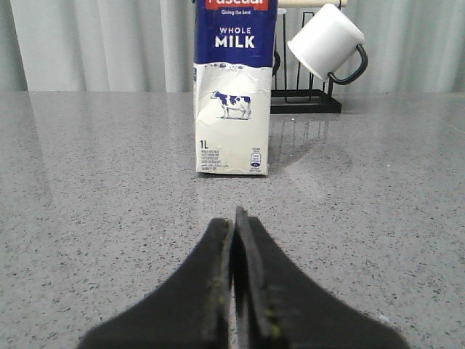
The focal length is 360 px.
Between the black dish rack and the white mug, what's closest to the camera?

the white mug

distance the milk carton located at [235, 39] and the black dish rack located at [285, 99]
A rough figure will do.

37 centimeters

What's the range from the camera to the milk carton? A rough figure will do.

32 centimeters

